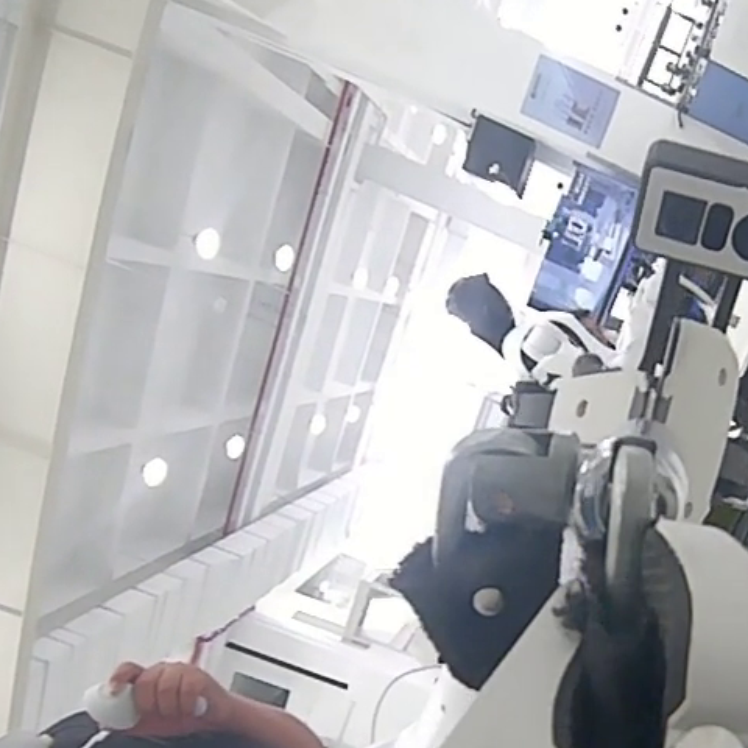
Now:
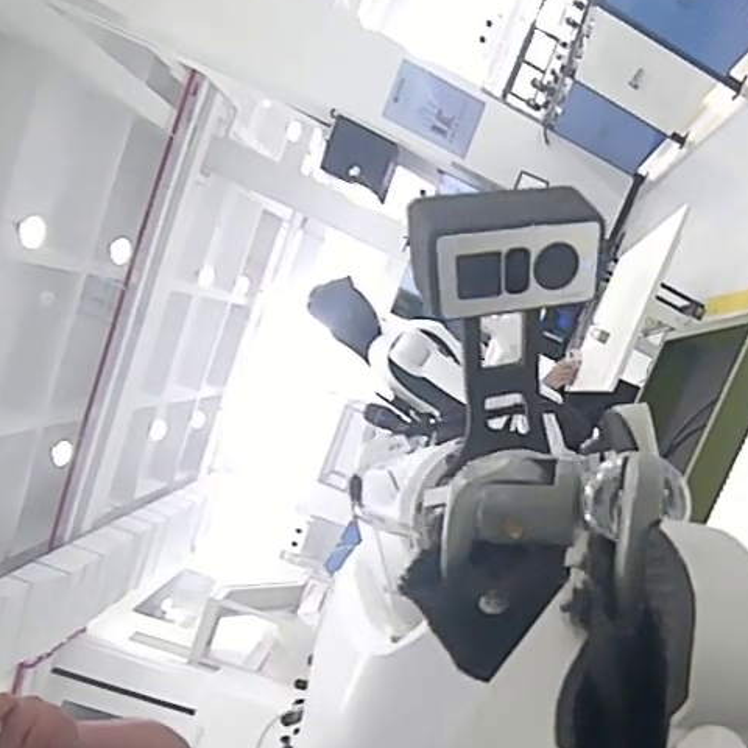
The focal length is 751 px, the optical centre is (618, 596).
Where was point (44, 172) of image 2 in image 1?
[216, 186]
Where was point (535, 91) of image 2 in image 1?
[670, 75]
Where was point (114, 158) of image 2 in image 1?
[278, 170]
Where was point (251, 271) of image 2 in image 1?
[400, 272]
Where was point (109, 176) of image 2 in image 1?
[273, 188]
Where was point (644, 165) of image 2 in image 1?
out of view
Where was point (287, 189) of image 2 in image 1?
[433, 190]
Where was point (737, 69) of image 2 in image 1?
out of view
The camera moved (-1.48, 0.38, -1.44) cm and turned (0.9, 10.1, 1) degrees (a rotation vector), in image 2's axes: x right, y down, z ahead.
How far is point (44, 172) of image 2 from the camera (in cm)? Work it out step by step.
Same point in image 1: (216, 186)
Lens distortion: too large to triangulate
Depth by eye ≈ 384.1 cm
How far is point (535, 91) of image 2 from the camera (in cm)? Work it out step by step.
Same point in image 1: (670, 75)
Lens distortion: too large to triangulate
Depth by eye ≈ 480.4 cm
